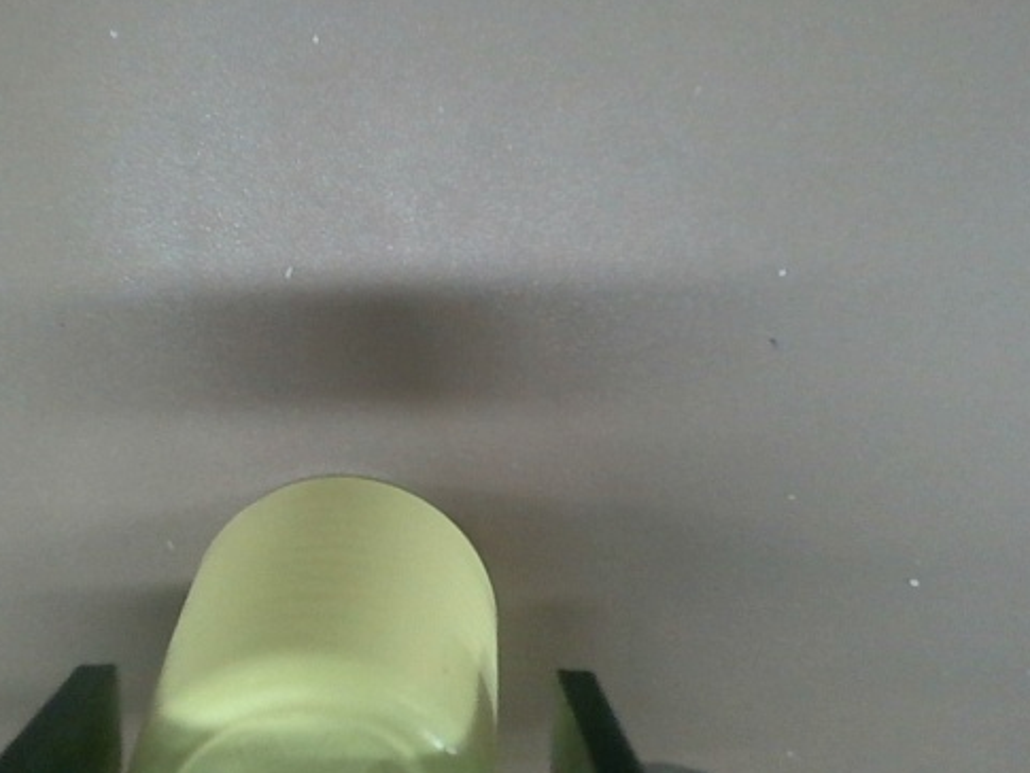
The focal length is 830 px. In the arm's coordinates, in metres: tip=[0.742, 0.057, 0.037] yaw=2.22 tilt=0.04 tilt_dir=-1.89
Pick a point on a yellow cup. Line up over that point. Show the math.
Yellow cup: at (311, 767)
Going straight down, the gripper lands at: (343, 697)
Offset right in the picture ≈ -0.001 m
Offset up in the picture ≈ 0.010 m (measured parallel to the ground, though from here the point appears below the landing spot)
Picture right, in the arm's axes = (cos(yaw), sin(yaw)) = (cos(2.22), sin(2.22)) = (-0.605, 0.797)
Picture up, in the arm's axes = (-sin(yaw), cos(yaw)) = (-0.797, -0.605)
Move = offset right · picture right + offset up · picture up = -0.001 · (-0.605, 0.797) + 0.010 · (-0.797, -0.605) = (-0.007, -0.007) m
Goal = tip + move = (0.742, 0.057) + (-0.007, -0.007) = (0.735, 0.050) m
Length of the move = √((-0.007)² + (-0.007)²) = 0.010 m
Lined up before the move (within 0.02 m)? 0.010 < 0.02, so yes
